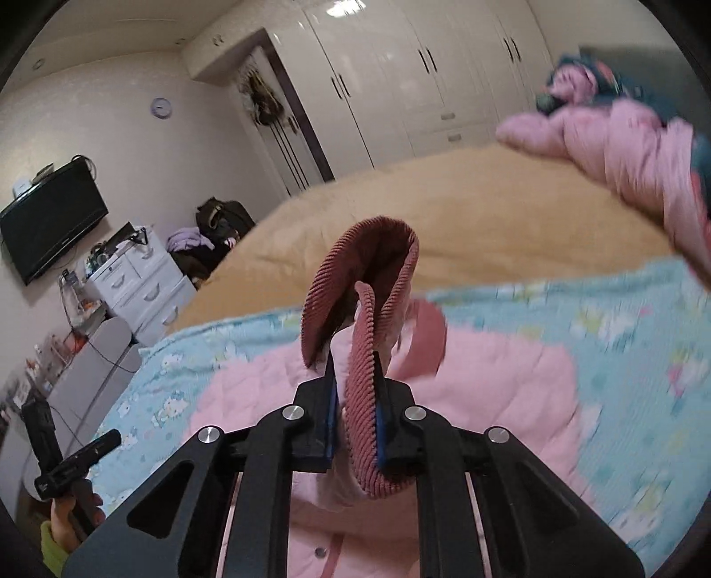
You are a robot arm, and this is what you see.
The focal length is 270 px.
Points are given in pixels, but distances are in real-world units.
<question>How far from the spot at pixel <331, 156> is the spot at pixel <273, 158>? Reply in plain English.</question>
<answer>About 3.4 ft, straight-line.</answer>
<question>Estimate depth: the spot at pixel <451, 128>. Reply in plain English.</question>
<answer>I'd say 6.4 ft.</answer>
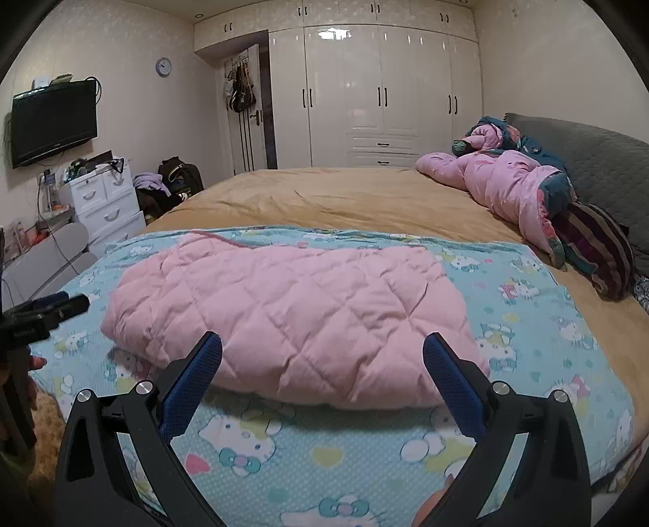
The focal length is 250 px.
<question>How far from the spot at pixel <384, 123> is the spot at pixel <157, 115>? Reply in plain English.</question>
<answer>About 7.8 ft, straight-line.</answer>
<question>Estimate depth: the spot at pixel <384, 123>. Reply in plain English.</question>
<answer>I'd say 7.5 ft.</answer>
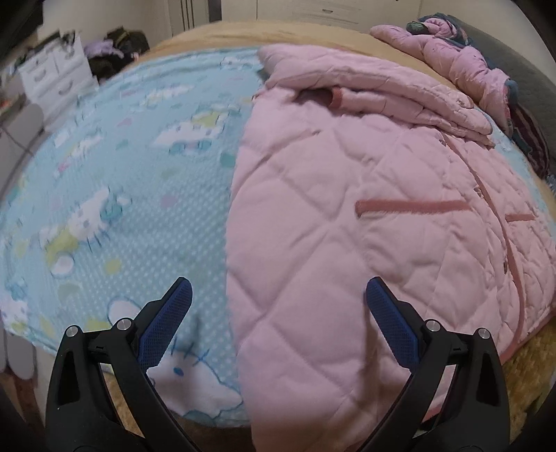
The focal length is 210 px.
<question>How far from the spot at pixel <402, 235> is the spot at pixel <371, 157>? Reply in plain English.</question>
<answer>About 0.3 ft, straight-line.</answer>
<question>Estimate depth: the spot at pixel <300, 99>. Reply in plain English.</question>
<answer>I'd say 0.8 ft.</answer>
